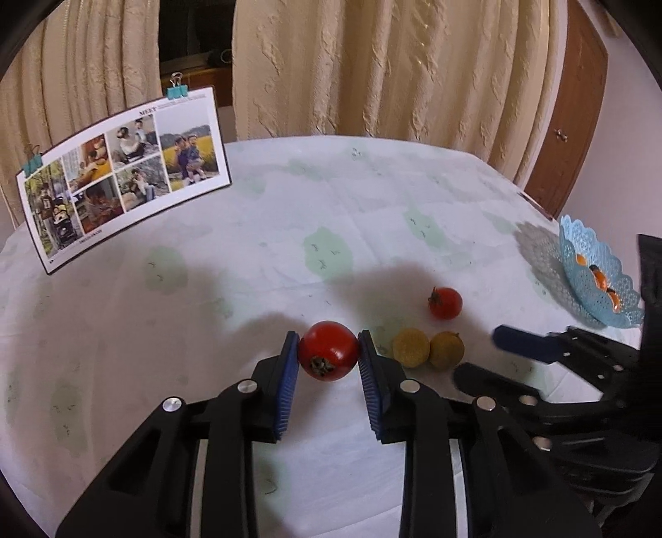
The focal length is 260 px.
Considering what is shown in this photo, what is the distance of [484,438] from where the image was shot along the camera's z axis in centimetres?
4.9

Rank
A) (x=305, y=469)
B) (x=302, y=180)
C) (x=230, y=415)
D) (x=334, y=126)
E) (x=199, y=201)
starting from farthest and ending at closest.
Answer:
(x=334, y=126) > (x=302, y=180) > (x=199, y=201) > (x=305, y=469) > (x=230, y=415)

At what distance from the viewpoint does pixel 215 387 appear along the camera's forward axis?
0.456 feet

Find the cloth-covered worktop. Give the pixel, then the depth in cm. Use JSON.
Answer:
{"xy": [290, 232], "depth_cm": 25.0}

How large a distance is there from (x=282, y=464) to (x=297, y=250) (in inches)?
6.90

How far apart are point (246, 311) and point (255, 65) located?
0.583m

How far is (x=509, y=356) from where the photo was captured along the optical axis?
0.165 meters

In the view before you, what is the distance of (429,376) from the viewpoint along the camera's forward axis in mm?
156

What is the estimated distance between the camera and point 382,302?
0.199 m

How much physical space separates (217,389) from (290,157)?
352mm

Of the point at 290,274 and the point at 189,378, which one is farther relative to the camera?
the point at 290,274

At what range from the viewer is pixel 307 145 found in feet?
1.270

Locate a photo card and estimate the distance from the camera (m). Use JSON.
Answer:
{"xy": [124, 174], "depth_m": 0.213}

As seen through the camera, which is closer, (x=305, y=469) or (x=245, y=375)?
(x=305, y=469)

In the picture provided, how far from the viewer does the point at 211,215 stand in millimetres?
262

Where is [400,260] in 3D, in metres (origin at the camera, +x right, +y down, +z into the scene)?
(0.068, -0.012, 0.234)

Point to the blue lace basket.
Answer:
[585, 288]

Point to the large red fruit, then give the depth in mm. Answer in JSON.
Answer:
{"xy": [329, 351], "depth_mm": 108}

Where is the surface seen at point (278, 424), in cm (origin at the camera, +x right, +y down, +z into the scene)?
(-1.6, 4.8, 6.9)

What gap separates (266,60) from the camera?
0.434 m

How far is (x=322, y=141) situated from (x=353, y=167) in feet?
0.280
